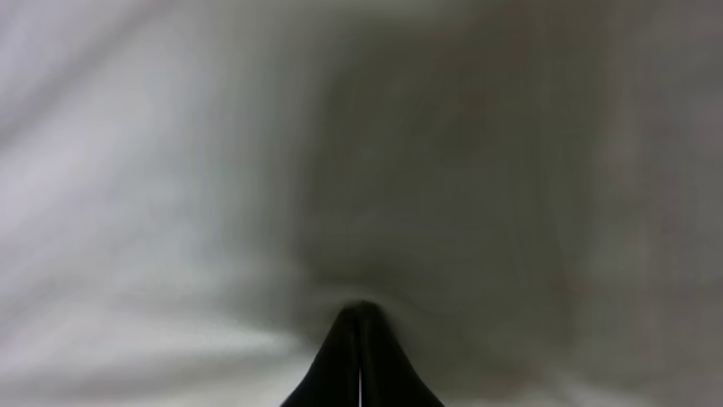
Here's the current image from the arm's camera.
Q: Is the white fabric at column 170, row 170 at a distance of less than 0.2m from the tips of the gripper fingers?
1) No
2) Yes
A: 2)
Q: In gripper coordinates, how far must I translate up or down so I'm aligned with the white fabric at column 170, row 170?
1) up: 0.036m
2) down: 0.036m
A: 1)
